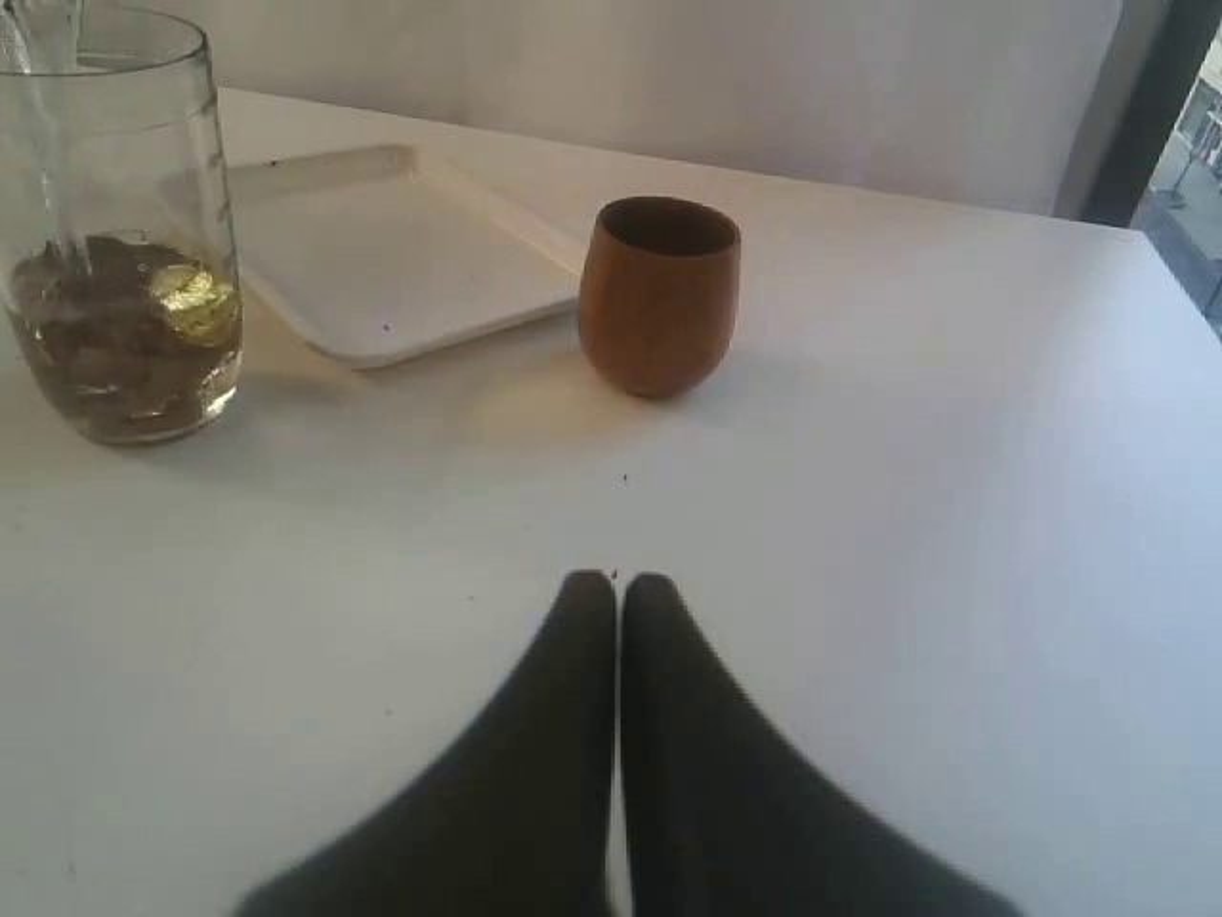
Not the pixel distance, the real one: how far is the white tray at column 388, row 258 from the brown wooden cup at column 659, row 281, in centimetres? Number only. 20.1
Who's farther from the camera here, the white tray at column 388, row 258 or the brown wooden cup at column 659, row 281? white tray
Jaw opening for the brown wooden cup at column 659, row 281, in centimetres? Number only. 7.0
